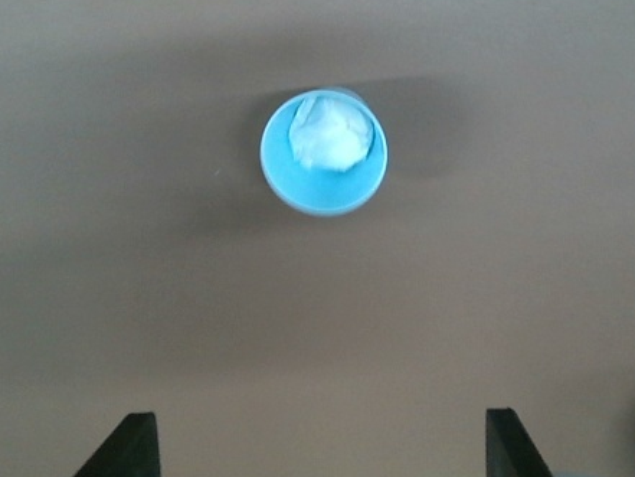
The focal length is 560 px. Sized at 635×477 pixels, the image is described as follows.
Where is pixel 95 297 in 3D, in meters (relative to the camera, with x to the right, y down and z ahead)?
(-0.188, 0.050, 0.491)

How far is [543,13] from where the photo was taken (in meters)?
0.358

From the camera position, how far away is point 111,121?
0.424m

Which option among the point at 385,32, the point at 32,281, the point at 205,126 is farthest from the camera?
the point at 32,281

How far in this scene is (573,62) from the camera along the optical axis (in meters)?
0.369

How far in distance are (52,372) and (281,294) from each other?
0.232m

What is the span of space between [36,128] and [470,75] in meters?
0.324

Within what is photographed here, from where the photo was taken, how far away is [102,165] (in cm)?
43.9

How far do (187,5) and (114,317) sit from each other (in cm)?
27.0

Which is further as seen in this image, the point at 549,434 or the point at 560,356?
the point at 549,434

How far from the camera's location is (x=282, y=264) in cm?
45.8

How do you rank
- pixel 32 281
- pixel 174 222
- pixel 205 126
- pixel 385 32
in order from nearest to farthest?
1. pixel 385 32
2. pixel 205 126
3. pixel 174 222
4. pixel 32 281

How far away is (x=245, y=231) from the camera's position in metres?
0.450

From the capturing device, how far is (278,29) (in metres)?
0.383

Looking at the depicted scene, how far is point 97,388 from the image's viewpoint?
533 millimetres

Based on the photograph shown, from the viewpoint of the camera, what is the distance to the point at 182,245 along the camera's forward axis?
1.512 feet

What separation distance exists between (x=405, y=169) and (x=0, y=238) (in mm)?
335

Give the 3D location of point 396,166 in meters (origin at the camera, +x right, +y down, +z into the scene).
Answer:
(0.060, -0.054, 0.414)

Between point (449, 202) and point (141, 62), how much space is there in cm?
24.8

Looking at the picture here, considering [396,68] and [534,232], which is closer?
[396,68]

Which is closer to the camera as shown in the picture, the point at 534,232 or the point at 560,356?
the point at 534,232

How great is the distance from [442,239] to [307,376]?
17.6 cm

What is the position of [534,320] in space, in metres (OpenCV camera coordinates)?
(0.182, 0.069, 0.456)
